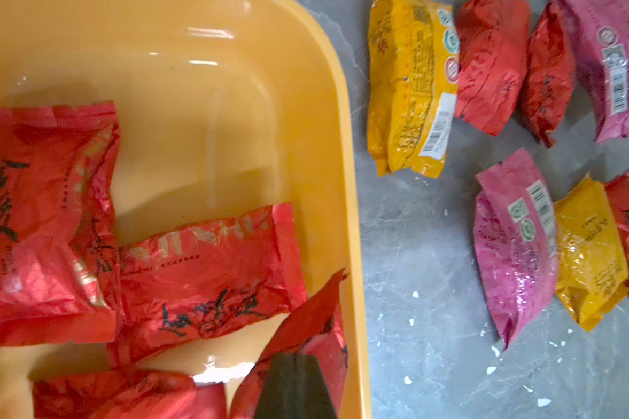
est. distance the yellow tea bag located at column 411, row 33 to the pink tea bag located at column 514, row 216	13.5 cm
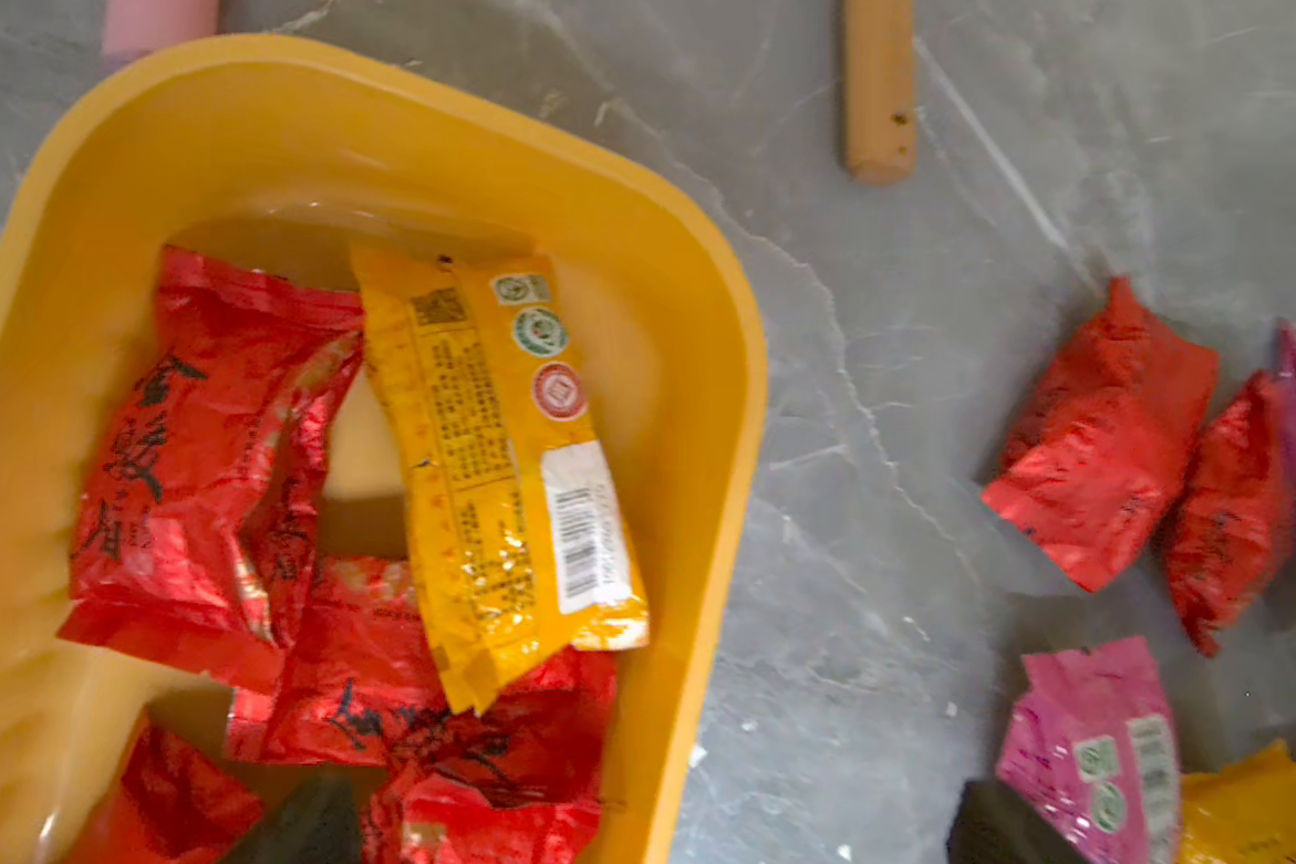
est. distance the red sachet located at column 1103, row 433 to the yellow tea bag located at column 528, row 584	20.3 cm
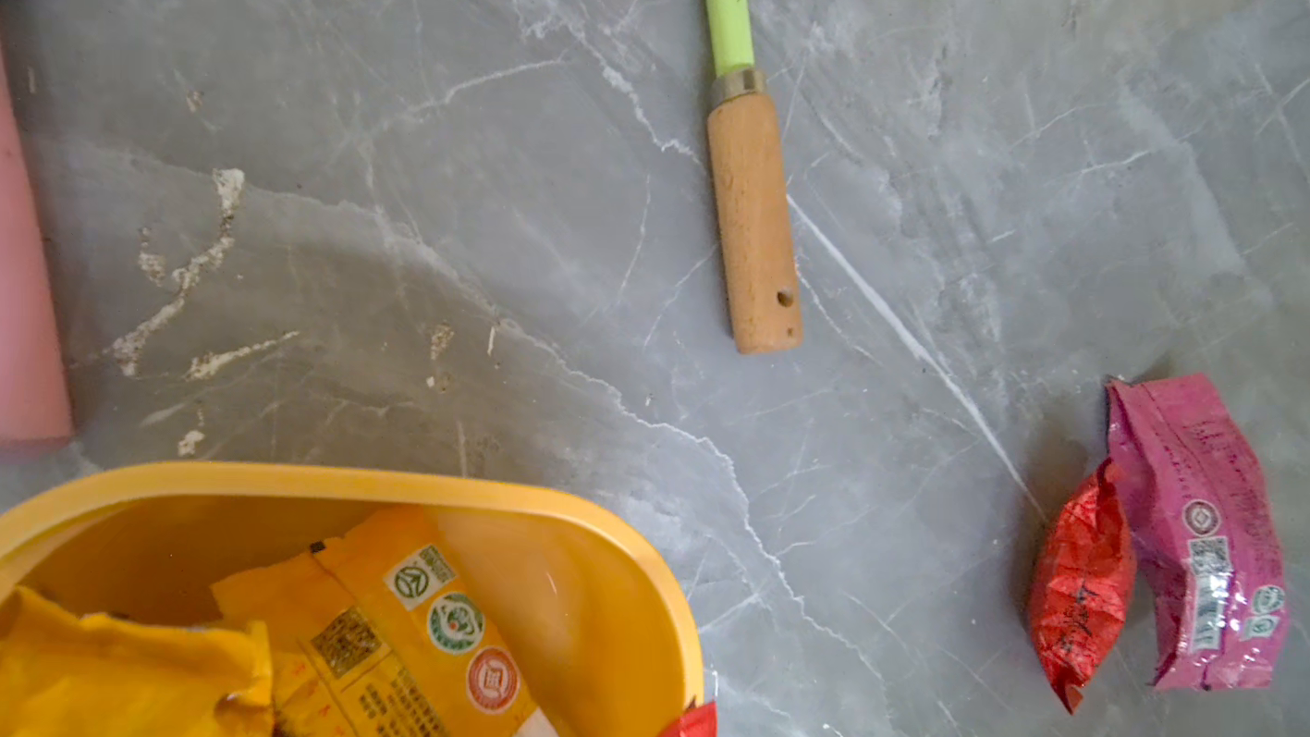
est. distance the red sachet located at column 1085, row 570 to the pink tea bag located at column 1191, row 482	7.9 cm
